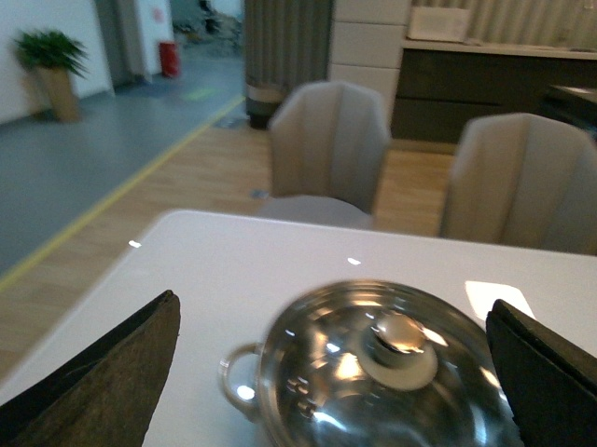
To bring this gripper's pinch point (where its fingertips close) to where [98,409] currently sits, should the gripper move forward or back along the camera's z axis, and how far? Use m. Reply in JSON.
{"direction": "back", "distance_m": 0.035}

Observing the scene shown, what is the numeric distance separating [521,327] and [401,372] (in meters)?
0.273

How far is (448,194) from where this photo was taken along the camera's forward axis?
96.6 centimetres

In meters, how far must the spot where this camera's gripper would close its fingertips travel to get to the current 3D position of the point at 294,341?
0.289

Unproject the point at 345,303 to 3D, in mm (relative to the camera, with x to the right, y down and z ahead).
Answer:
(52, 81, 408)

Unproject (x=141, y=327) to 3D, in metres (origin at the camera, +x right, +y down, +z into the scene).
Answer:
(-0.034, 0.022, 0.082)

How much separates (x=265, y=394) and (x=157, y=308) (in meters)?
0.269

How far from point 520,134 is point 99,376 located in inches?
44.35

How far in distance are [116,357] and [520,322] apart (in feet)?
0.293

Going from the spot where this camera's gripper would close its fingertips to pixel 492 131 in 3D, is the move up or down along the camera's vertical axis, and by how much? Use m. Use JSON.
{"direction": "up", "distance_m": 0.273}

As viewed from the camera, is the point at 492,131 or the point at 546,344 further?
the point at 492,131

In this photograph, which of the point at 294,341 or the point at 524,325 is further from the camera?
the point at 294,341

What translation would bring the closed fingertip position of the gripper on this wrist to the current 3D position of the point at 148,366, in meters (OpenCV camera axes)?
(-0.042, 0.009, -0.019)

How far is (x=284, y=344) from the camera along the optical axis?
1.209ft

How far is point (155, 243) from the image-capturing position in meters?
0.724

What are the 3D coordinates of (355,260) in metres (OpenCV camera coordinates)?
(0.115, 0.063, 0.742)

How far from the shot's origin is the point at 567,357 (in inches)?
2.97

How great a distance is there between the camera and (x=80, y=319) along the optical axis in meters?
0.549

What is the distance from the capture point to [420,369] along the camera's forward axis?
13.20 inches

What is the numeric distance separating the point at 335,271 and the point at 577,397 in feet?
2.090

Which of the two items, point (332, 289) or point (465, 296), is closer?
point (332, 289)

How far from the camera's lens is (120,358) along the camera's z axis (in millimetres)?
73

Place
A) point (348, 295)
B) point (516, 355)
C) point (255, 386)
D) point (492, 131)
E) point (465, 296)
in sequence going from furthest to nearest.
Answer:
point (492, 131) > point (465, 296) > point (348, 295) > point (255, 386) > point (516, 355)

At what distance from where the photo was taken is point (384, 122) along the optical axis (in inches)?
41.07

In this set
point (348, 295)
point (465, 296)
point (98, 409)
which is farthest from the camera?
point (465, 296)

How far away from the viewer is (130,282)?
2.072ft
